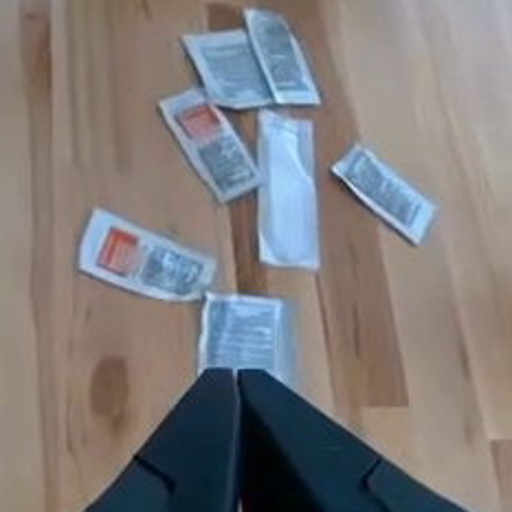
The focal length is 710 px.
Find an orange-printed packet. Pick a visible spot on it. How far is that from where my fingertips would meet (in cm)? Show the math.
Where the fingertips would meet: pixel (244, 393), depth: about 10.9 cm
Orange-printed packet: pixel (130, 258), depth: about 32.9 cm
Forward = object depth - fingertip depth = 32.9 - 10.9 = 22.0 cm
Right of the fingertips: about -3.1 cm
Down from the fingertips: about -2.5 cm
Total distance = sqrt(forward^2 + right^2 + down^2) = sqrt(22.0^2 + (-3.1)^2 + (-2.5)^2) = 22.4 cm
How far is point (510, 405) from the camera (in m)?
0.376
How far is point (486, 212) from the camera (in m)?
0.420
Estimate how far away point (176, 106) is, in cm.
36.8
